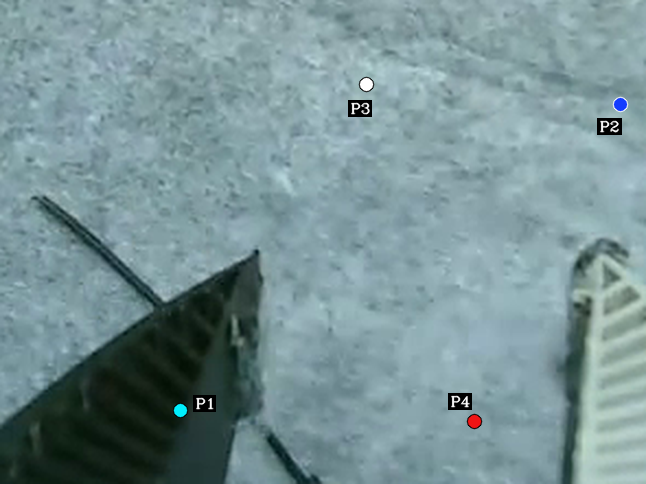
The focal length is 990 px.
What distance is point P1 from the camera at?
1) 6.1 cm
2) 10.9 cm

2

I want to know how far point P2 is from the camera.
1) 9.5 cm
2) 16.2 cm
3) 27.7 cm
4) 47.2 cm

2

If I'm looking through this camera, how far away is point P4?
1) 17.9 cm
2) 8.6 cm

1

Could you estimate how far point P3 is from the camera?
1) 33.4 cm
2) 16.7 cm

2

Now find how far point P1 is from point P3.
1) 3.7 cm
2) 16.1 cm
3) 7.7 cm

3

